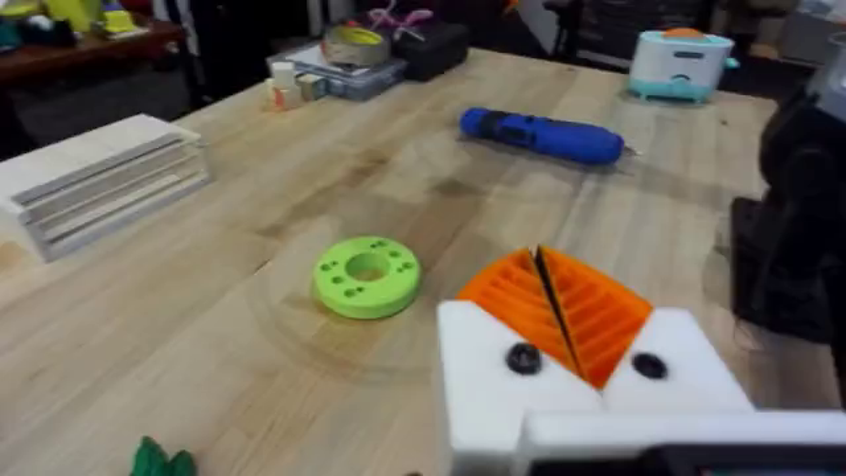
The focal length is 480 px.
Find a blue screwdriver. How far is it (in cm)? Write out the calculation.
Position in the image: (583, 143)
Opposite edges: (460, 119), (622, 151)
Span in pixels = √((622 - 460)² + (151 - 119)²) = 165 px
True span ≈ 20.4 cm
Distance = focal length × true span / span in pixels = 480 × 20.4 / 165 = 59.3 cm
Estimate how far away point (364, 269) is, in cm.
42.2
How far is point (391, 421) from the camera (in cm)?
31.3
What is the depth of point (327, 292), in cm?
37.9
